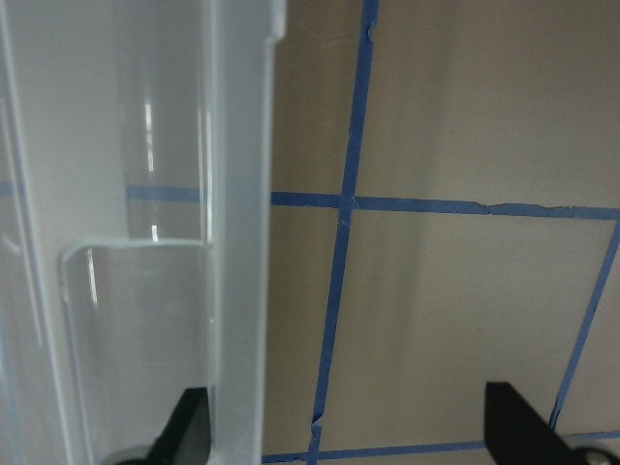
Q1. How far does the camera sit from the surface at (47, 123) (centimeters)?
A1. 27.7 centimeters

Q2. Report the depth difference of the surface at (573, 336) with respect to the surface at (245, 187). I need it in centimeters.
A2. 10.1 centimeters

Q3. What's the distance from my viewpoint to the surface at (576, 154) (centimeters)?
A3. 34.7 centimeters

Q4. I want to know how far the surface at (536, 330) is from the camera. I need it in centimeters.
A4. 40.2 centimeters

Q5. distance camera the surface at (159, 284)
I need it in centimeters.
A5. 32.6 centimeters

